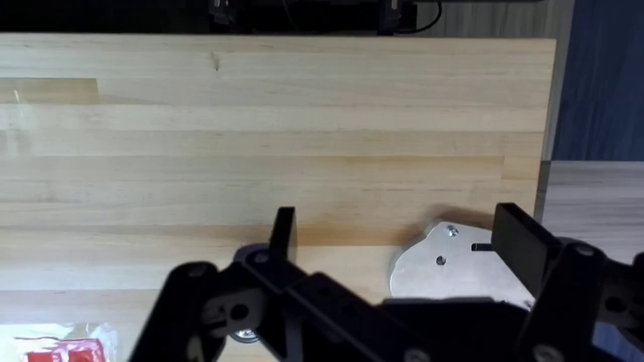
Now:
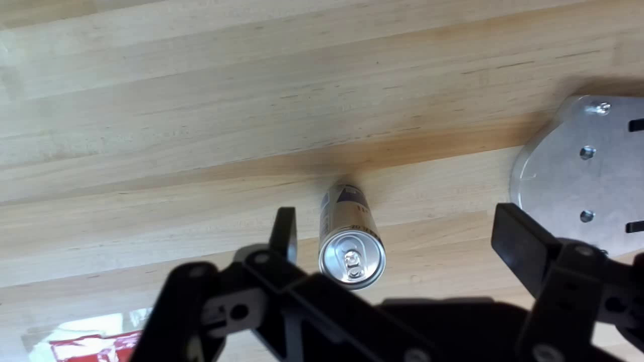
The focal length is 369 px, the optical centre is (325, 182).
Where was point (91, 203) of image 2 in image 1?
[69, 238]
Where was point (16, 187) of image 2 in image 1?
[11, 217]
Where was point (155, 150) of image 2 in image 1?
[126, 207]
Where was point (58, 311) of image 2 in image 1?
[26, 315]
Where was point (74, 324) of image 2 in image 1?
[37, 326]
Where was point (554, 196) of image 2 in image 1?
[416, 286]
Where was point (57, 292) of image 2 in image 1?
[28, 300]
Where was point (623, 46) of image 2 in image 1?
[476, 190]
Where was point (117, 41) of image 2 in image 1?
[110, 126]
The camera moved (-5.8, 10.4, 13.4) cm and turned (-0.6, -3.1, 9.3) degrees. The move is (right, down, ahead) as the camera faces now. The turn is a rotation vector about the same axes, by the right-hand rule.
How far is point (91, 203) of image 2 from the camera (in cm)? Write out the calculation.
Match in image 1: (69, 238)
Lens distortion: small
With the camera's turn undone = (69, 238) rotated by (0.6, 3.1, -9.3) degrees = (109, 270)
Parallax in y = 270 - 203 = 67 px
Pixels from centre = 270 - 182 = 88 px
Depth = (focal length × move down - pixels from centre × move ahead) / parallax = (369 × 10.4 - 88 × 13.4) / 67 = (3837.6 - 1179.2) / 67 = 2658.4 / 67 = 39.7 cm
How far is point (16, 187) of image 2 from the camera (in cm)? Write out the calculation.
Match in image 1: (11, 217)
Lens distortion: small
With the camera's turn undone = (11, 217) rotated by (0.6, 3.1, -9.3) degrees = (53, 258)
Parallax in y = 258 - 187 = 71 px
Pixels from centre = 258 - 182 = 76 px
Depth = (focal length × move down - pixels from centre × move ahead) / parallax = (369 × 10.4 - 76 × 13.4) / 71 = (3837.6 - 1018.4) / 71 = 2819.2 / 71 = 39.7 cm
